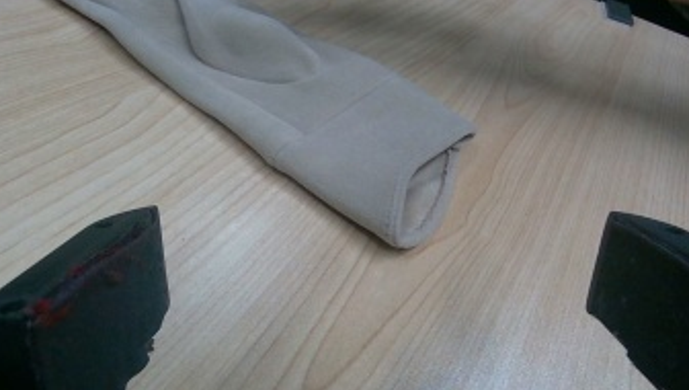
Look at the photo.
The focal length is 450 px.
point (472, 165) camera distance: 19.9 centimetres.
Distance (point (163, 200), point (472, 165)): 12.9 centimetres.
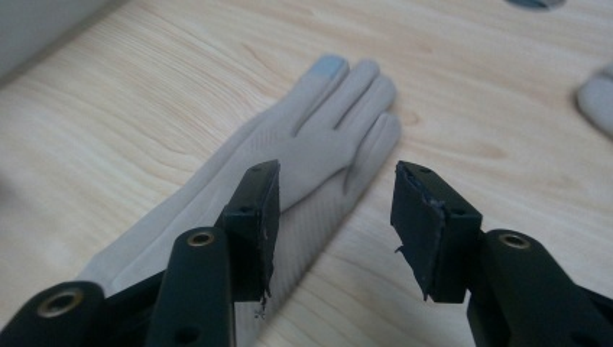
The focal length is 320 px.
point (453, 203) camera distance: 7.4 centimetres.
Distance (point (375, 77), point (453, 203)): 14.5 centimetres.
